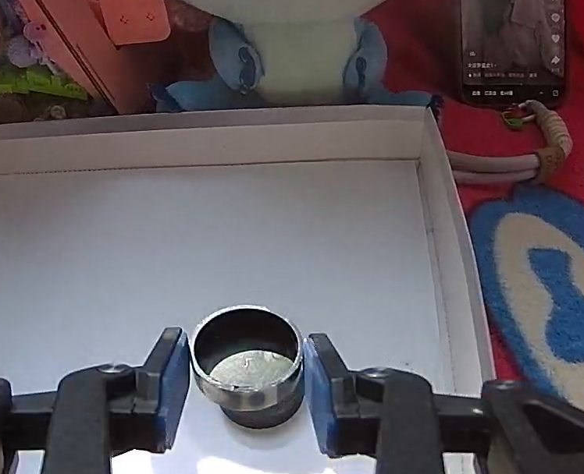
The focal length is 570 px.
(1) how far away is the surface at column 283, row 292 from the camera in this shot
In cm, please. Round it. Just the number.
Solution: 25
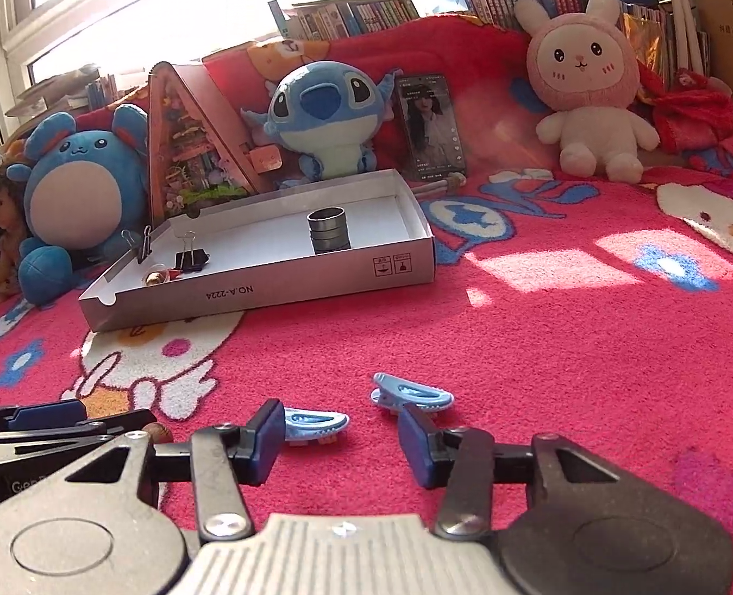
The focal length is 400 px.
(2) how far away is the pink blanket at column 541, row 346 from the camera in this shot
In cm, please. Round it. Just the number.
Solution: 21
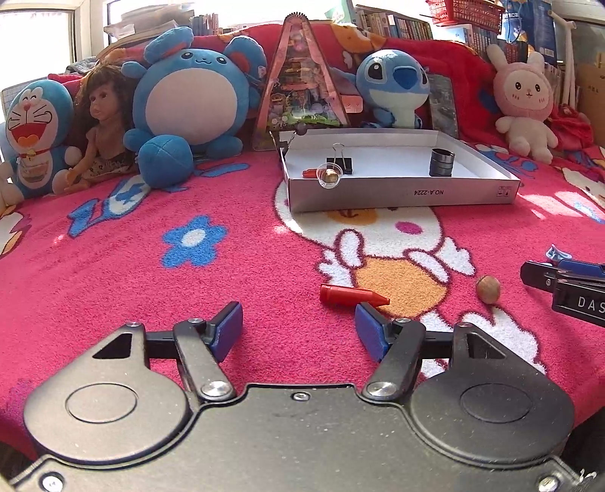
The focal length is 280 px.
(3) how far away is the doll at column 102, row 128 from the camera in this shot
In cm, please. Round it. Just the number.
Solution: 38
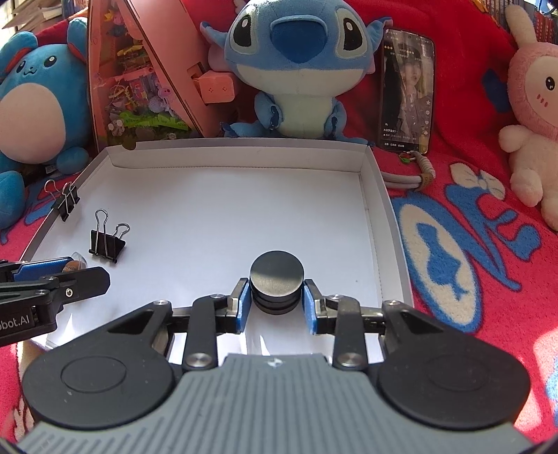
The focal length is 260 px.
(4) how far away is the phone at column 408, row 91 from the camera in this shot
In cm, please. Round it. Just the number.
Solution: 26
